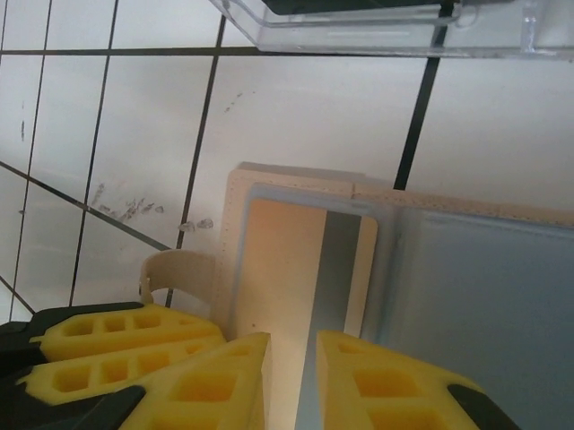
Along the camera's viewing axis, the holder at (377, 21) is 0.117 m out.
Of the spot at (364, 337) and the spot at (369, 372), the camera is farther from the spot at (364, 337).
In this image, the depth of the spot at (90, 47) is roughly 0.234 m.
